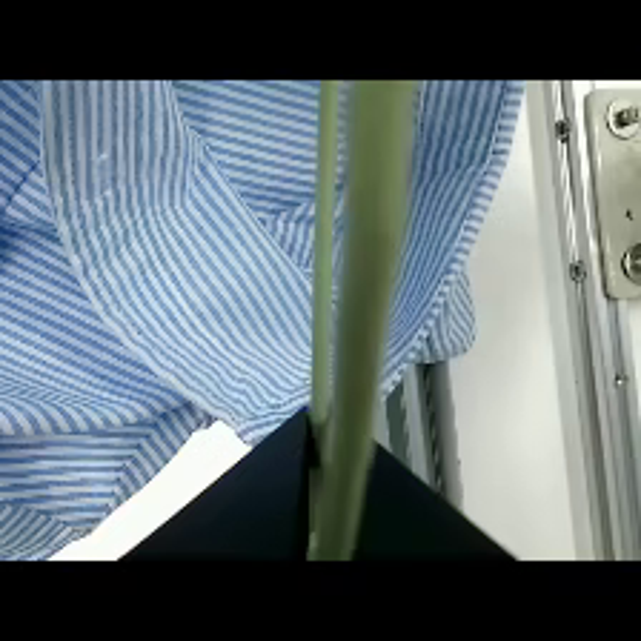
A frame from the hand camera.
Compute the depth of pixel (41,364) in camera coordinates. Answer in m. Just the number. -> 0.212
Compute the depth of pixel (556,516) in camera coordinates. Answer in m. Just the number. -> 0.331
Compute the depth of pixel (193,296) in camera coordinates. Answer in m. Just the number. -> 0.231
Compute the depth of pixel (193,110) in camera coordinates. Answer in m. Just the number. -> 0.222
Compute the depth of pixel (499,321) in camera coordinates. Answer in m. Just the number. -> 0.317
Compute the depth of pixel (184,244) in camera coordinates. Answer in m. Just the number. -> 0.228
